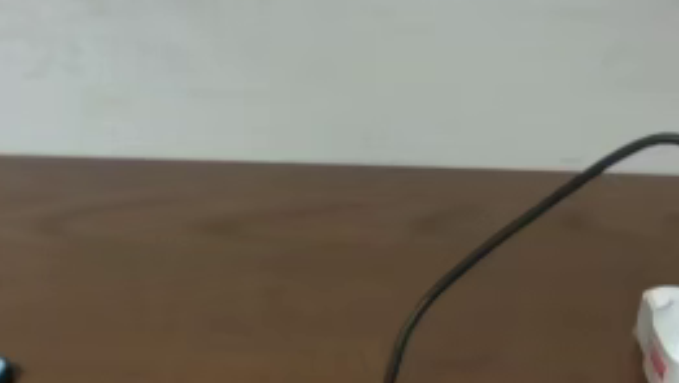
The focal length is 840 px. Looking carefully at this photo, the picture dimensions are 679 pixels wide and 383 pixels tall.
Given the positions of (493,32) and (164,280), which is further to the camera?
(493,32)

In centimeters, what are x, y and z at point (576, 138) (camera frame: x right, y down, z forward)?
(17.4, -3.9, 61.0)

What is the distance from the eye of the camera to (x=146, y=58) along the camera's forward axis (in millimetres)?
612

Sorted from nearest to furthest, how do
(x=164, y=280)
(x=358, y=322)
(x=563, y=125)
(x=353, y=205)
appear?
1. (x=358, y=322)
2. (x=164, y=280)
3. (x=353, y=205)
4. (x=563, y=125)

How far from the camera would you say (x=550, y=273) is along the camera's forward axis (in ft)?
1.577

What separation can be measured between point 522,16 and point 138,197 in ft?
0.937

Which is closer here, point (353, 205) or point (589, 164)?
point (353, 205)

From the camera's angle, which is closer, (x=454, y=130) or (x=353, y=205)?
(x=353, y=205)

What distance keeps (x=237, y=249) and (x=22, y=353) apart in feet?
0.455

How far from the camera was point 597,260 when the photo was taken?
49.5 centimetres

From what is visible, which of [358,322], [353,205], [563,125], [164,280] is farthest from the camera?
[563,125]

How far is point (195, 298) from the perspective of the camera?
46.6 cm

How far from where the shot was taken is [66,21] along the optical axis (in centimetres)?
60.8

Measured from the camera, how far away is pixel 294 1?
0.587 m

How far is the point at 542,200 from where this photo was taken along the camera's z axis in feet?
1.833

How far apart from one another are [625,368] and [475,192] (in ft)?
0.699

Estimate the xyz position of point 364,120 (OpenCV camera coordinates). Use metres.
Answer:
(0.019, -0.050, 0.617)

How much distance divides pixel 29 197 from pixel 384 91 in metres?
0.250

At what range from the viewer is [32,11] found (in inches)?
23.88

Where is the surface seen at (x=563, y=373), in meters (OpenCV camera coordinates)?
(0.109, 0.089, 0.394)

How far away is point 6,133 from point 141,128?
0.327 feet

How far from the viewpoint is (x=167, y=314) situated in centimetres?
45.3

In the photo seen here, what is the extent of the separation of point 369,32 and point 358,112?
2.25 inches
